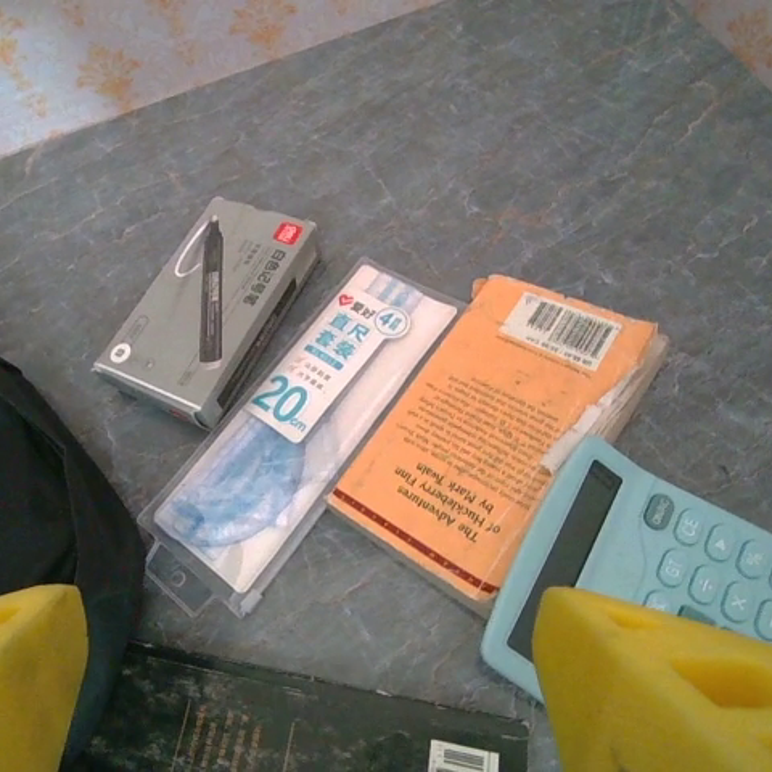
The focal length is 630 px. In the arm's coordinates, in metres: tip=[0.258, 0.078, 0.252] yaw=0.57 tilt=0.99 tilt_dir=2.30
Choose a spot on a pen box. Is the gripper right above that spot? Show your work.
Pen box: at (209, 311)
Spot straight below the gripper: (432, 697)
Gap right in the picture ≈ -0.113 m
Gap up in the picture ≈ 0.218 m
Picture right, in the arm's axes = (cos(yaw), sin(yaw)) = (cos(0.57), sin(0.57)) = (0.842, 0.540)
Picture up, in the arm's axes = (-sin(yaw), cos(yaw)) = (-0.540, 0.842)
Move = gap right × picture right + gap up × picture up = -0.113 × (0.842, 0.540) + 0.218 × (-0.540, 0.842) = (-0.213, 0.123) m
Goal = tip + move = (0.258, 0.078) + (-0.213, 0.123) = (0.045, 0.201) m
Length of the move = √((-0.213)² + 0.123²) = 0.246 m
Lined up (within 0.02 m)? 0.246 ≥ 0.02, so no
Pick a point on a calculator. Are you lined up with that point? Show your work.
Calculator: at (657, 563)
Spot straight below the gripper: (432, 697)
Gap right in the picture ≈ 0.106 m
Gap up in the picture ≈ 0.052 m
Picture right, in the arm's axes = (cos(yaw), sin(yaw)) = (cos(0.57), sin(0.57)) = (0.842, 0.540)
Picture up, in the arm's axes = (-sin(yaw), cos(yaw)) = (-0.540, 0.842)
Move = gap right × picture right + gap up × picture up = 0.106 × (0.842, 0.540) + 0.052 × (-0.540, 0.842) = (0.061, 0.101) m
Goal = tip + move = (0.258, 0.078) + (0.061, 0.101) = (0.319, 0.179) m
Length of the move = √(0.061² + 0.101²) = 0.118 m
Lined up (within 0.02 m)? 0.118 ≥ 0.02, so no
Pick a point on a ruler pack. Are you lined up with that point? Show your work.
Ruler pack: at (295, 425)
Spot straight below the gripper: (432, 697)
Gap right in the picture ≈ -0.066 m
Gap up in the picture ≈ 0.147 m
Picture right, in the arm's axes = (cos(yaw), sin(yaw)) = (cos(0.57), sin(0.57)) = (0.842, 0.540)
Picture up, in the arm's axes = (-sin(yaw), cos(yaw)) = (-0.540, 0.842)
Move = gap right × picture right + gap up × picture up = -0.066 × (0.842, 0.540) + 0.147 × (-0.540, 0.842) = (-0.135, 0.088) m
Goal = tip + move = (0.258, 0.078) + (-0.135, 0.088) = (0.123, 0.166) m
Length of the move = √((-0.135)² + 0.088²) = 0.161 m
Lined up (within 0.02 m)? 0.161 ≥ 0.02, so no
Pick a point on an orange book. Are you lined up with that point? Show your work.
Orange book: at (496, 425)
Spot straight below the gripper: (432, 697)
Gap right in the picture ≈ 0.047 m
Gap up in the picture ≈ 0.128 m
Picture right, in the arm's axes = (cos(yaw), sin(yaw)) = (cos(0.57), sin(0.57)) = (0.842, 0.540)
Picture up, in the arm's axes = (-sin(yaw), cos(yaw)) = (-0.540, 0.842)
Move = gap right × picture right + gap up × picture up = 0.047 × (0.842, 0.540) + 0.128 × (-0.540, 0.842) = (-0.030, 0.133) m
Goal = tip + move = (0.258, 0.078) + (-0.030, 0.133) = (0.228, 0.211) m
Length of the move = √((-0.030)² + 0.133²) = 0.136 m
Lined up (within 0.02 m)? 0.136 ≥ 0.02, so no
